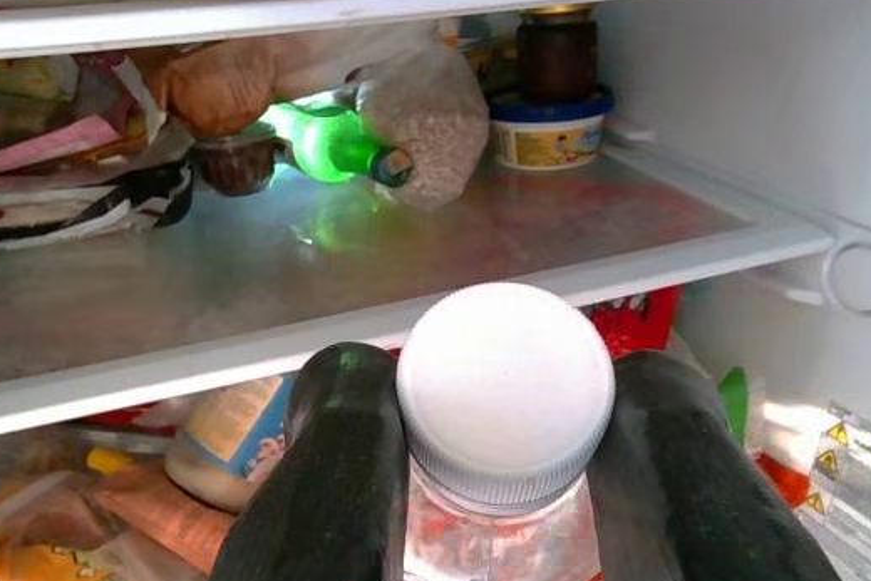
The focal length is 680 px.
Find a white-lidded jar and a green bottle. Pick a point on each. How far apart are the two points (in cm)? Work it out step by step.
White-lidded jar: pixel (505, 380), depth ≈ 9.0 cm
Green bottle: pixel (330, 141), depth ≈ 55.7 cm
Offset across the image ≈ 20.7 cm
Depth offset = 55.7 − 9.0 = 46.7 cm
Straight-line distance = √(offset across the image² + depth offset²) = √(20.7² + 46.7²) = 51.1 cm
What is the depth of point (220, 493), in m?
0.453
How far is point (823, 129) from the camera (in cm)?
39.5
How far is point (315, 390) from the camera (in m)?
0.092
